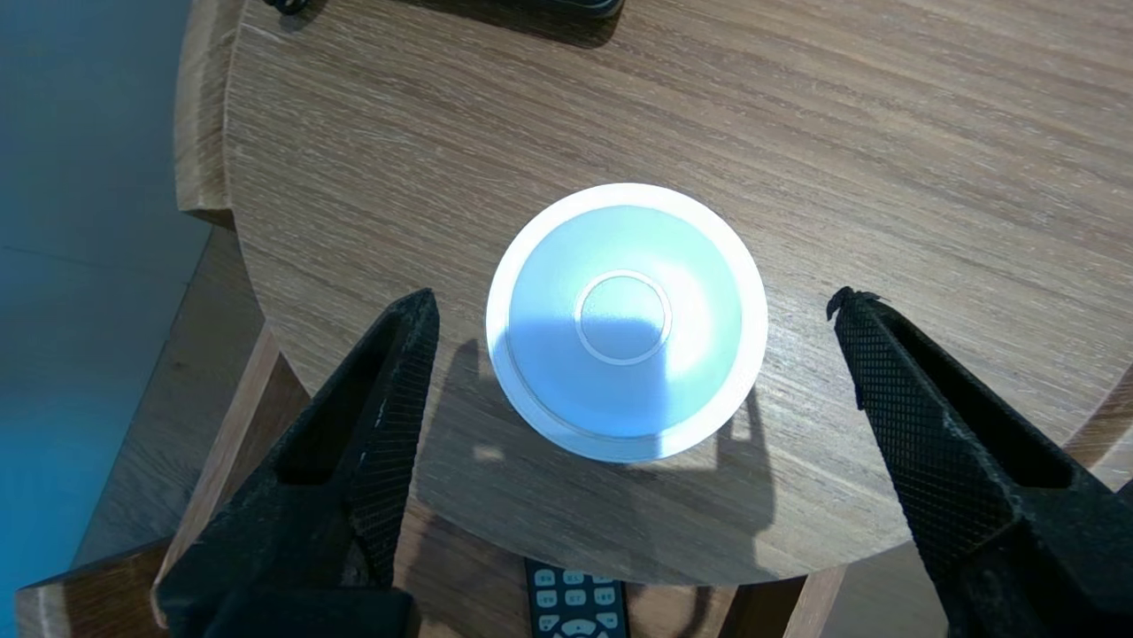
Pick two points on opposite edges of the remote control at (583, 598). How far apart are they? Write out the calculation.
Physical size ~ 5.1 cm
Endpoints: (528, 598), (624, 598)
Size in the image = 624 - 528 = 96 px
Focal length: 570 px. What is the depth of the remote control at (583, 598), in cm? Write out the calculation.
Depth = focal length * physical size / size in the image = 570 * 5.1 / 96 = 30.3 cm
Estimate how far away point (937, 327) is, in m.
0.20
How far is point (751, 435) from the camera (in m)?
0.20
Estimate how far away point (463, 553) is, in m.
0.32
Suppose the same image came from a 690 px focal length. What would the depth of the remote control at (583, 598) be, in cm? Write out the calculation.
Depth = focal length * physical size / size in the image = 690 * 5.1 / 96 = 36.7 cm
